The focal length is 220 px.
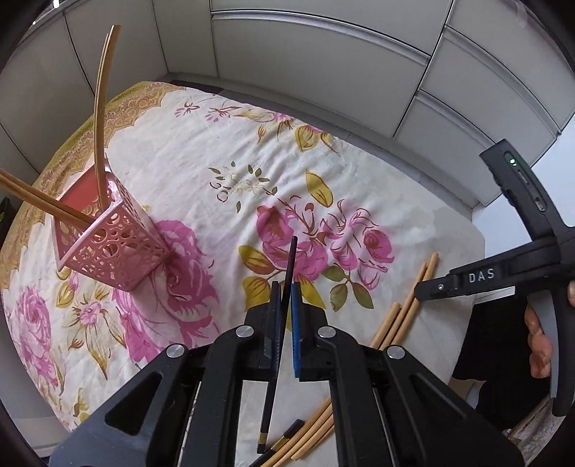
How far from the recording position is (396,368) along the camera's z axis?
0.055 metres

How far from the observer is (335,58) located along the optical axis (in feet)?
1.578

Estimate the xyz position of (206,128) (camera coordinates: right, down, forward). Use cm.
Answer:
(-11.9, -15.5, 28.2)

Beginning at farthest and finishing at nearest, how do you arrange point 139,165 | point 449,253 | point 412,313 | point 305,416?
1. point 139,165
2. point 449,253
3. point 412,313
4. point 305,416

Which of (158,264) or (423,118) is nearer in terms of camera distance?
(158,264)

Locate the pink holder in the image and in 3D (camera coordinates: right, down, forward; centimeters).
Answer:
(108,241), at (-13.3, 0.5, 12.5)

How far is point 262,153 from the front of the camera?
0.858ft

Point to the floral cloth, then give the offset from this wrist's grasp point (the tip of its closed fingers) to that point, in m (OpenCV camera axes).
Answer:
(223, 151), offset (-0.082, -0.142, 0.132)

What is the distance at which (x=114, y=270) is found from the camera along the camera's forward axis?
14.9 cm

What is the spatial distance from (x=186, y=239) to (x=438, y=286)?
244mm

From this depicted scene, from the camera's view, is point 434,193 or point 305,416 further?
point 434,193

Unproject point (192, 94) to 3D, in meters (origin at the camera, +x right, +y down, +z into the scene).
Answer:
(-0.175, -0.260, 0.321)

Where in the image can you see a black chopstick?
(288, 273)

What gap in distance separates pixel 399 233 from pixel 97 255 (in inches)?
11.33

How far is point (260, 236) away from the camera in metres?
0.217

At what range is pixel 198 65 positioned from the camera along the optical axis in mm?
719

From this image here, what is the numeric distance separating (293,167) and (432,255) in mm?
192

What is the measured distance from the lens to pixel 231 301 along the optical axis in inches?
7.53

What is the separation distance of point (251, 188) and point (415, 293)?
20.7 cm

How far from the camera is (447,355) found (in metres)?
0.167

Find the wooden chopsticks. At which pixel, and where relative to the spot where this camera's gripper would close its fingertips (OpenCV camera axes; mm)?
(413, 302), offset (128, 33, 60)
